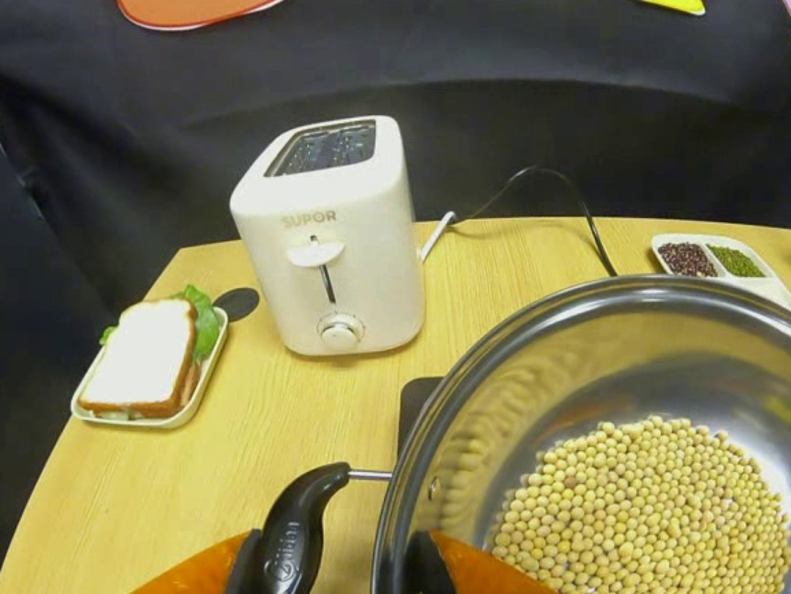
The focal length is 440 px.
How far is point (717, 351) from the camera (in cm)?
17.3
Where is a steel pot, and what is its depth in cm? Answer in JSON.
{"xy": [647, 360], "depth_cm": 19.2}
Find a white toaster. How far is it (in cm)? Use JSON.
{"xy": [331, 235], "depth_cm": 26.1}
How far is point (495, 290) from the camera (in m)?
0.395
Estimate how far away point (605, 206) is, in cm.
51.4
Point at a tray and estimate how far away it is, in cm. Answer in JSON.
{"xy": [167, 423], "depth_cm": 31.0}
